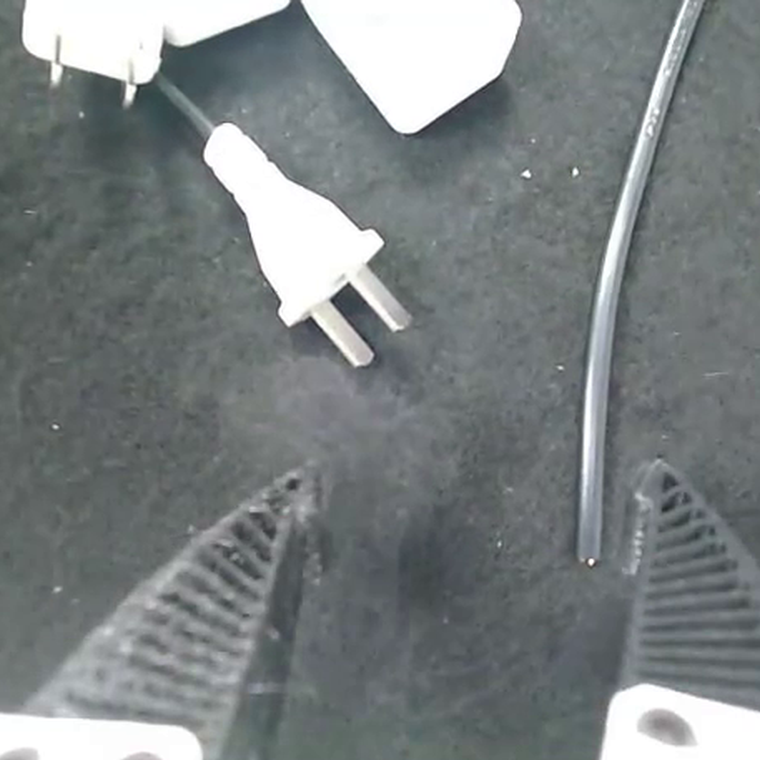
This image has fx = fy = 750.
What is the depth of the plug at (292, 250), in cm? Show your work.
True size ≈ 2.0 cm
Edge pixels: (269, 282), (330, 201)
Apparent size = √((330 − 269)² + (282 − 201)²) = 101 px
Depth = focal length × true size ÷ apparent size = 750 × 2.0 ÷ 101 = 14.9 cm
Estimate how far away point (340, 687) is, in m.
0.148
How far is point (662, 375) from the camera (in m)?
0.158
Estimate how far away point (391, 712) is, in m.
0.148
